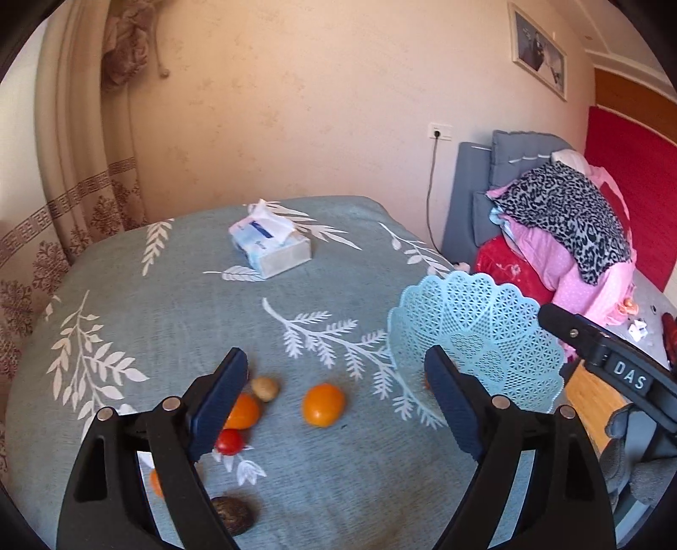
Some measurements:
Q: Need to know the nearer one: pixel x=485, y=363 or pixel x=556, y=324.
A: pixel x=556, y=324
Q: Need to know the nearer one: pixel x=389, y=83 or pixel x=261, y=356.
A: pixel x=261, y=356
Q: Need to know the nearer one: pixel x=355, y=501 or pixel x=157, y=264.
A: pixel x=355, y=501
